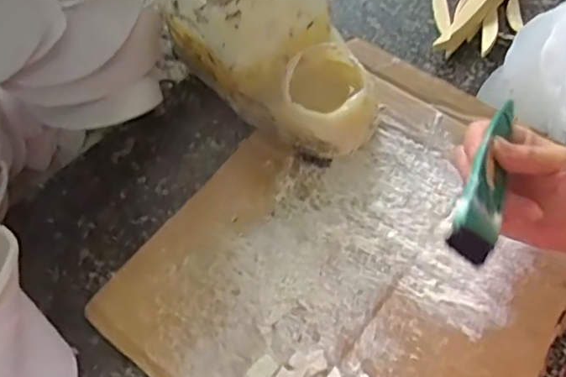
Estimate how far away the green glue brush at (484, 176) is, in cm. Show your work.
Edge pixels: (507, 100), (474, 266)
True size across the view ≈ 10.0 cm
Apparent size = √((507 - 474)² + (266 - 100)²) = 169 px
Focal length ≈ 580 px
Distance = focal length × true size / apparent size = 580 × 10.0 / 169 = 34.3 cm
